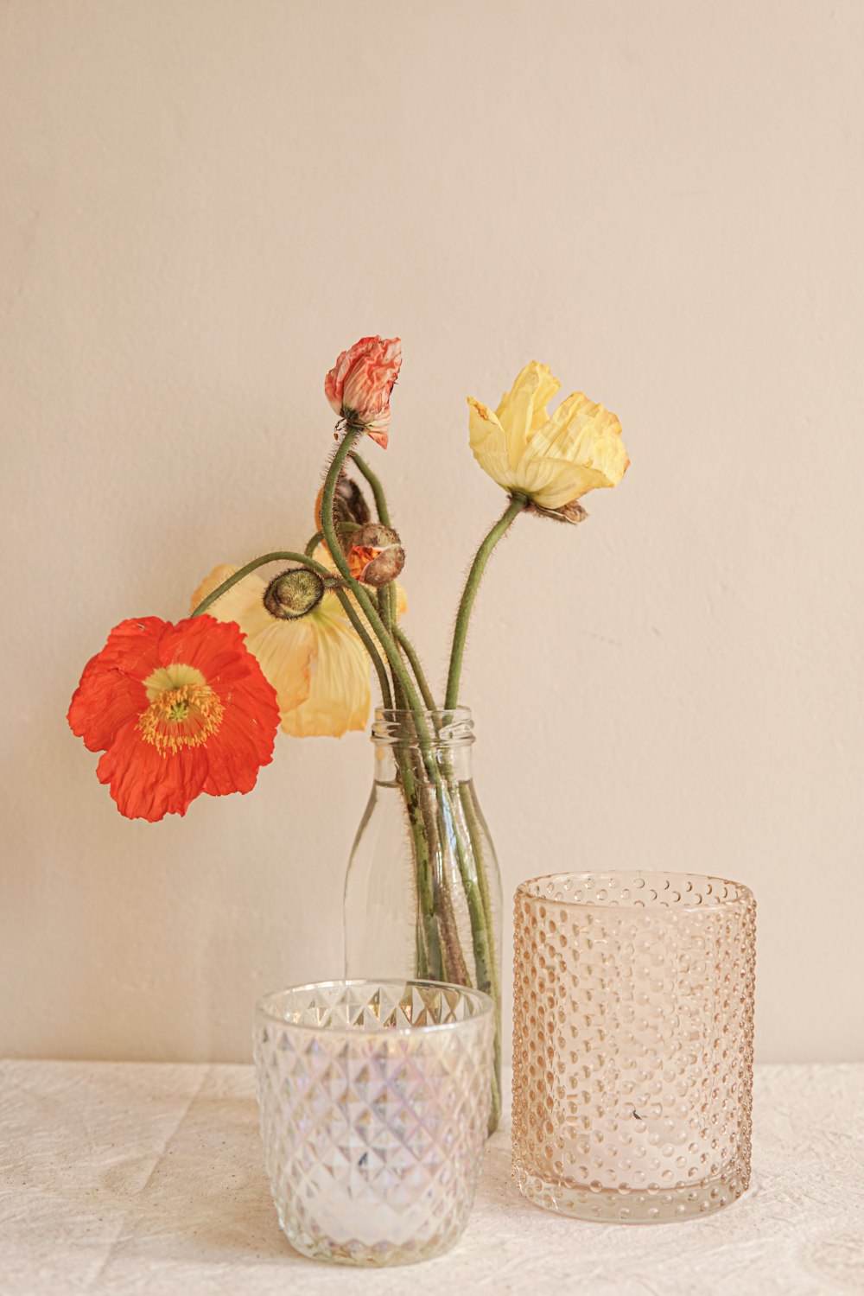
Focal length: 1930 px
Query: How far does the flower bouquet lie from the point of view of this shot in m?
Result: It's roughly 0.74 m from the lens.
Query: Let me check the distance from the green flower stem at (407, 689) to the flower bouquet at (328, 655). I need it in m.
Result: They're about 0.06 m apart.
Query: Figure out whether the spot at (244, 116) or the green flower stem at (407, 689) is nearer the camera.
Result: Pretty sure it's the green flower stem at (407, 689).
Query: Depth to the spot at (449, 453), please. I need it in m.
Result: Depth: 0.80 m.
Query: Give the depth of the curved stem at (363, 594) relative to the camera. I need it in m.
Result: Around 0.69 m.
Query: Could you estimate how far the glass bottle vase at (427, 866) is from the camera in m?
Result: About 0.70 m from the camera.
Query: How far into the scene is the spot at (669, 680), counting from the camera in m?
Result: Roughly 0.80 m from the viewpoint.
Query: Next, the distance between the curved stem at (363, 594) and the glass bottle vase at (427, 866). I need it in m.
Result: About 0.10 m, straight-line.
